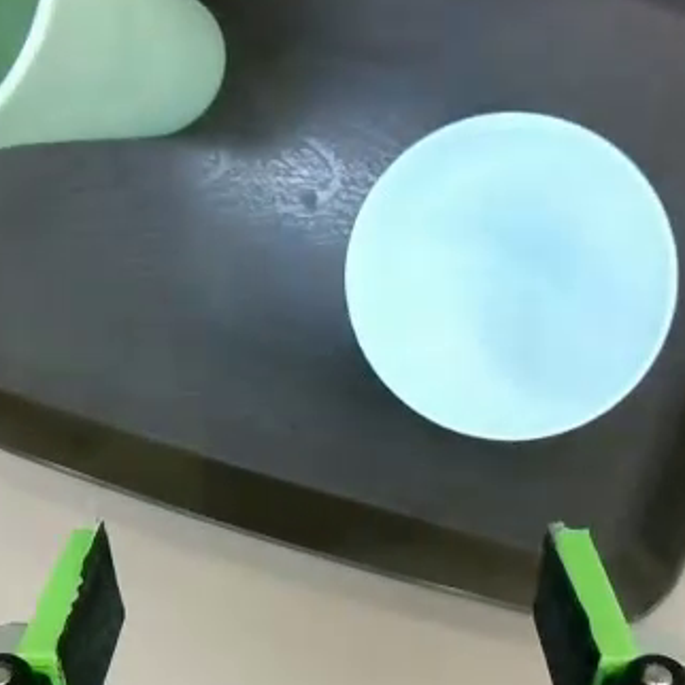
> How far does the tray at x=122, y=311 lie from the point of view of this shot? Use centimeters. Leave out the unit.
34.5
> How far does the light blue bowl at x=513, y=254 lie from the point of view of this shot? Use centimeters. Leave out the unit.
25.5
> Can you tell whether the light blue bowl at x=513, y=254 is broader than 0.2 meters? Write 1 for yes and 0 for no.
0
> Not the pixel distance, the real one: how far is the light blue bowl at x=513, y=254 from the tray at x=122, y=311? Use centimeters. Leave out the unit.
18.0
